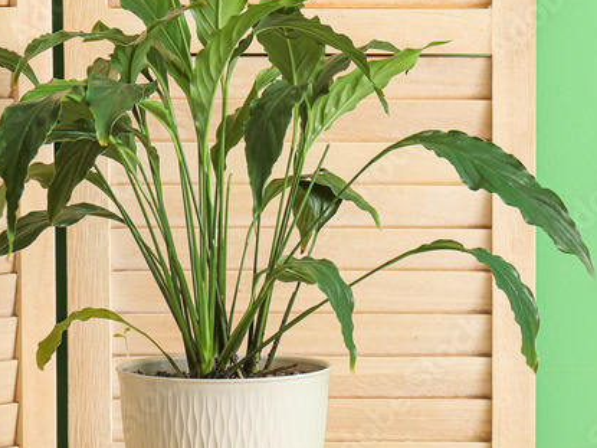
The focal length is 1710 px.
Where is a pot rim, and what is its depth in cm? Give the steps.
Pixel: (265, 381)
Edge pixels: (118, 369), (331, 369)
Size in pixels = 331 − 118 = 213 px
Real size ≈ 16.4 cm
Distance = focal length × real size ÷ size in pixels = 1710 × 16.4 ÷ 213 = 131.7 cm
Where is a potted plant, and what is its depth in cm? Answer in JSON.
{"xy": [216, 260], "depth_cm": 130.1}
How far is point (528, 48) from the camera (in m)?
1.536
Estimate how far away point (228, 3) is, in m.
1.283
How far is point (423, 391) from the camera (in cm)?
154.4
